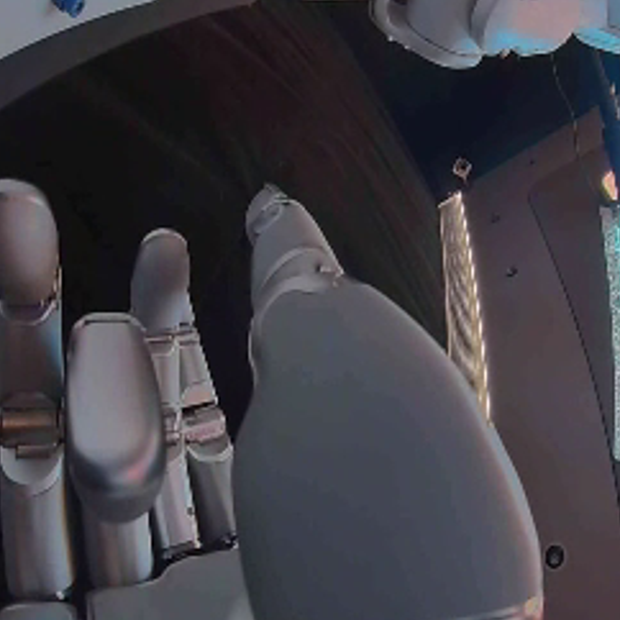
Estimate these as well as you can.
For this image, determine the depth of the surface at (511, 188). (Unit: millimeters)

I'd estimate 2311 mm.

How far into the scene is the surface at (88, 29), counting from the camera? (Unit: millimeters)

296 mm from the camera.

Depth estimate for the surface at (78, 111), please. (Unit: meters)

Roughly 0.310 m.

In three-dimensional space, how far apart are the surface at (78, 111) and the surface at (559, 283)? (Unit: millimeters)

I'd say 2045 mm.

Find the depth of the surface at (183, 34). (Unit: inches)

Somewhere near 19.4 in.

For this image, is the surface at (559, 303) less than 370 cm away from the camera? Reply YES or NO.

YES.

